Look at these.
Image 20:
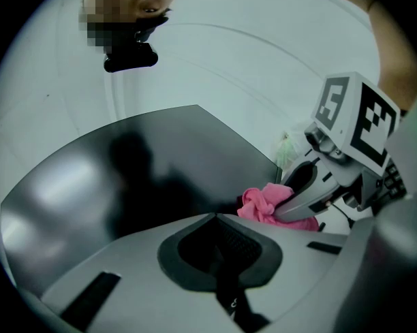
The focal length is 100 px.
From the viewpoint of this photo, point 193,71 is 61.1 centimetres away.
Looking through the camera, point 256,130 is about 59.3 centimetres away.
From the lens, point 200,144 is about 21.2 centimetres away.
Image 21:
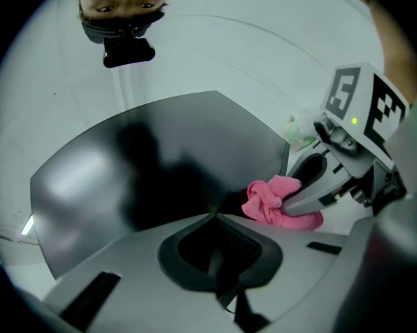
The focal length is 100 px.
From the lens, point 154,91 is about 126.5 centimetres away.
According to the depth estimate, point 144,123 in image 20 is 18.9 centimetres from the camera.
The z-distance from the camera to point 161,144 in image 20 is 17.8 centimetres.
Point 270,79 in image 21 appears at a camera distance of 44.3 centimetres.
